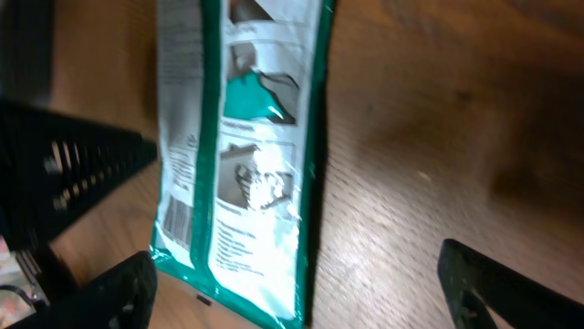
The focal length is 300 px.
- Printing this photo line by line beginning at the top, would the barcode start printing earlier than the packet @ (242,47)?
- no
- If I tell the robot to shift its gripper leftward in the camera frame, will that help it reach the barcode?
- yes
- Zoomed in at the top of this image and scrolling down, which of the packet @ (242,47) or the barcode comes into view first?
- the packet
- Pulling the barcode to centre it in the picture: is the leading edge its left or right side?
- right
